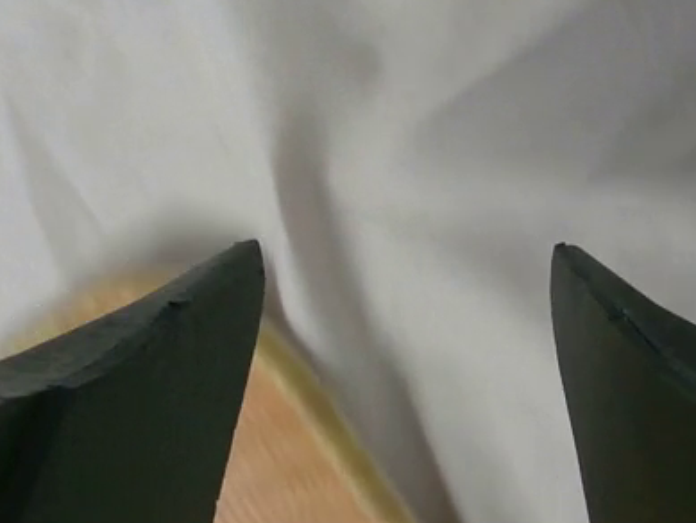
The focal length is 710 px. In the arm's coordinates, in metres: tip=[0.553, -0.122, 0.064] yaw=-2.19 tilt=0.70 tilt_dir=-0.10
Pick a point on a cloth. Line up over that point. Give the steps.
Cloth: at (408, 17)
Where the gripper would land: (466, 207)
Offset right in the image ≈ -0.016 m
Offset up in the image ≈ 0.048 m
Image right, in the arm's axes = (cos(yaw), sin(yaw)) = (cos(-2.19), sin(-2.19)) = (-0.580, -0.814)
Image up, in the arm's axes = (-sin(yaw), cos(yaw)) = (0.814, -0.580)
Move = offset right * image right + offset up * image up = -0.016 * (-0.580, -0.814) + 0.048 * (0.814, -0.580) = (0.048, -0.015) m
Goal = tip + move = (0.553, -0.122) + (0.048, -0.015) = (0.601, -0.137) m
Distance to move = sqrt(0.048^2 + (-0.015)^2) = 0.050 m
Lined up already (within 0.02 m)? 0.050 >= 0.02, so no
